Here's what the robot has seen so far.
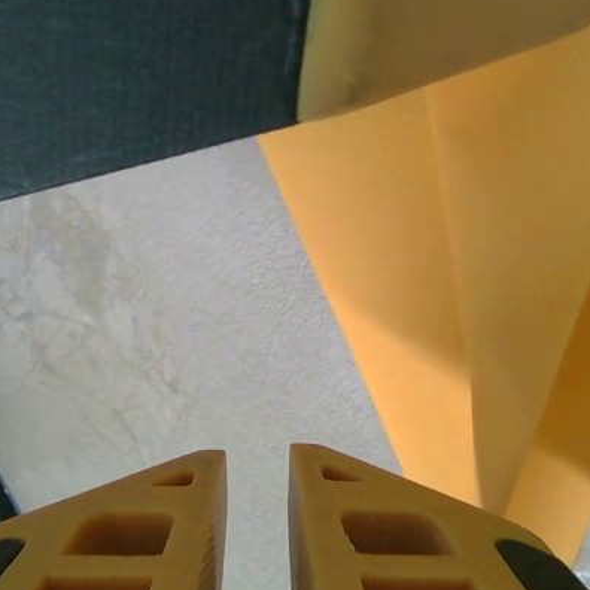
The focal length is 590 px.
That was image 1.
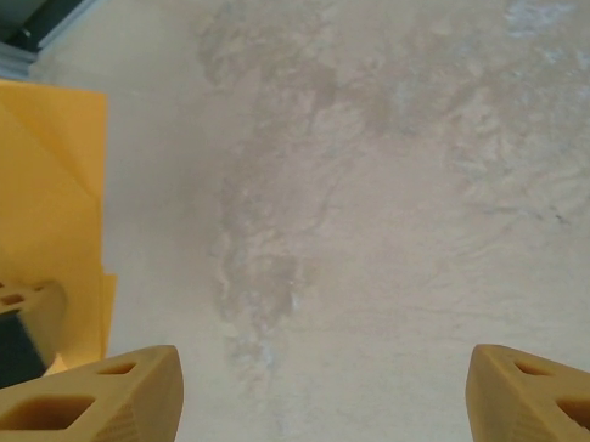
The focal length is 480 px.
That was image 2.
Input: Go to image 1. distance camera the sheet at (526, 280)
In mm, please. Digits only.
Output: 96
